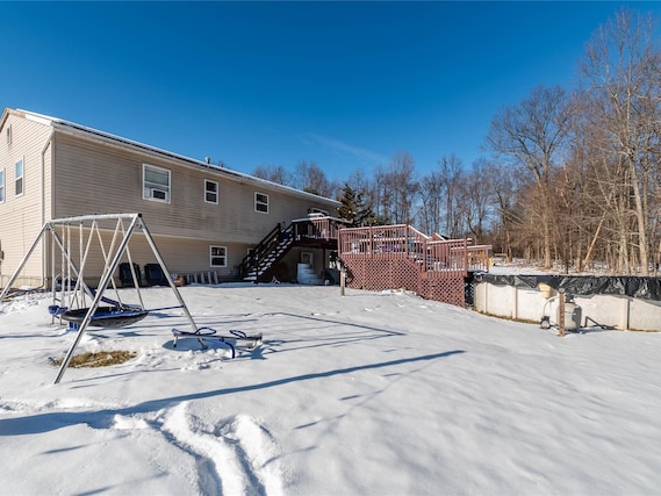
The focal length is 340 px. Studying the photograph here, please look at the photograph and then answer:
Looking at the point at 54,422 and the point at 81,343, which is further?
the point at 81,343

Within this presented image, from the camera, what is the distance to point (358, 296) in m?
11.5

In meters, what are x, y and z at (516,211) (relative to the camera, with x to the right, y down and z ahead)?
(21.05, -4.07, 37.09)

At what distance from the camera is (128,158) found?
12272 millimetres

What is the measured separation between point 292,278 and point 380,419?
15843 millimetres

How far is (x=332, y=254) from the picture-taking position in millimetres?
21766

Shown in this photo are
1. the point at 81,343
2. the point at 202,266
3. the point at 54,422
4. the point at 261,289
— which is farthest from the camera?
the point at 202,266

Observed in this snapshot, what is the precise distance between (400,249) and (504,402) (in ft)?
30.7

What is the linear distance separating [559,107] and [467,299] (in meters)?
25.8

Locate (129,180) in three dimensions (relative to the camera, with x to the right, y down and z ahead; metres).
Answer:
(-7.09, -2.39, 12.29)

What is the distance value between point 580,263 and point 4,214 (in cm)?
3293

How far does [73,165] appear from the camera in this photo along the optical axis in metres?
11.0

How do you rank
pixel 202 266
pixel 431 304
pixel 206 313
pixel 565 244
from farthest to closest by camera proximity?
pixel 565 244 > pixel 202 266 > pixel 431 304 > pixel 206 313

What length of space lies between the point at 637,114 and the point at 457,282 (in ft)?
42.1

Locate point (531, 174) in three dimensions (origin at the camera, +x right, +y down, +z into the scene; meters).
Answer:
(18.61, -6.77, 30.26)

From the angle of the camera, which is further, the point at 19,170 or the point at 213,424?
the point at 19,170

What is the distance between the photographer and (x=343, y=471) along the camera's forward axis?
2.35m

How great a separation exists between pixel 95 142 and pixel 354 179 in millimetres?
32057

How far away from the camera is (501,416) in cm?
329

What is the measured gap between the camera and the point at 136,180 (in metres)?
12.5

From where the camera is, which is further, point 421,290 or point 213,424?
point 421,290

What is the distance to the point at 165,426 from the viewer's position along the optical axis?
9.16 ft

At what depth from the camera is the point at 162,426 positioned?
110 inches
